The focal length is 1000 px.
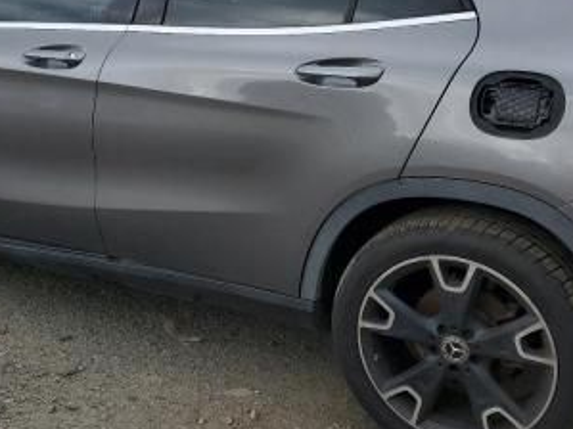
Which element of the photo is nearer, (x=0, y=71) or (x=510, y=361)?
(x=510, y=361)

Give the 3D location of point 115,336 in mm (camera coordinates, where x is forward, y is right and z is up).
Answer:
(3877, -661, -470)

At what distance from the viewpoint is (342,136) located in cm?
294

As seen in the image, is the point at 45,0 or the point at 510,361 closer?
the point at 510,361

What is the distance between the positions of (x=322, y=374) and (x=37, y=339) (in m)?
1.10

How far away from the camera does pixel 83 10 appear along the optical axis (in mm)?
3482

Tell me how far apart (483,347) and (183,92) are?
1.22 meters

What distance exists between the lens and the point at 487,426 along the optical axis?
9.77 ft

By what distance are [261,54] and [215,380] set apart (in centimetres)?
121

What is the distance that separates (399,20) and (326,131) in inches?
15.2

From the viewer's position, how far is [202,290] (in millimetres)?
3410

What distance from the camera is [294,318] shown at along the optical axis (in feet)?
10.7

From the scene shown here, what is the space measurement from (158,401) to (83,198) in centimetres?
75

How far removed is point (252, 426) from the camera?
3305 mm

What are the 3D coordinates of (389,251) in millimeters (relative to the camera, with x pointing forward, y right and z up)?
(2948, 301, -109)

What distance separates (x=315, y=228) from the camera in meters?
3.07

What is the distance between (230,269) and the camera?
330 cm

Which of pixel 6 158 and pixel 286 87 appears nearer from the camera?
pixel 286 87

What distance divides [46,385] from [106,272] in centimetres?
44

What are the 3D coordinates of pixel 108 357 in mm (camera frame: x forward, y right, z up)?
(3710, -660, -528)

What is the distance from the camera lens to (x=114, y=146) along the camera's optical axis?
3377mm
